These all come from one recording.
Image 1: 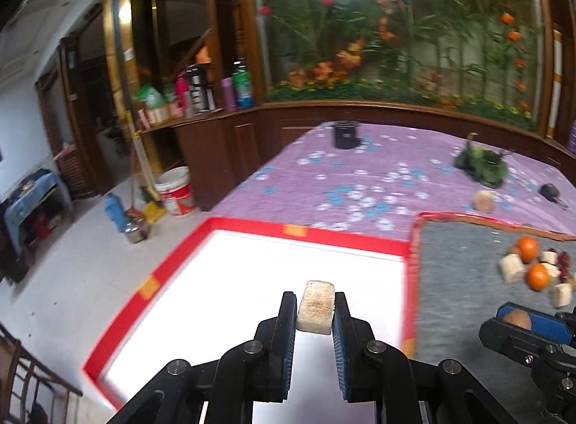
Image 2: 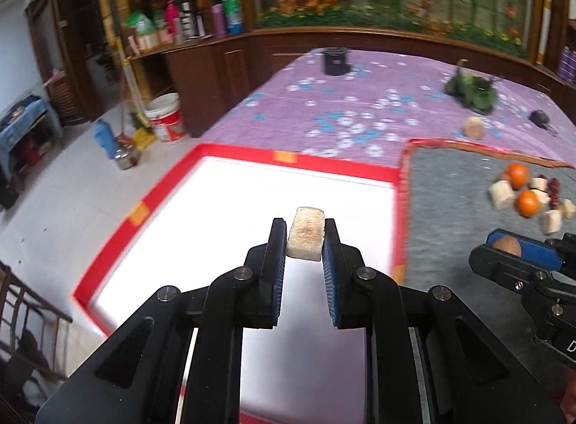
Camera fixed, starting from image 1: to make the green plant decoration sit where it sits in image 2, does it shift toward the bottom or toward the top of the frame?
Toward the top.
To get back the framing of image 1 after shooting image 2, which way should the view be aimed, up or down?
Up.
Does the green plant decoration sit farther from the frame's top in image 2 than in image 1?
No.
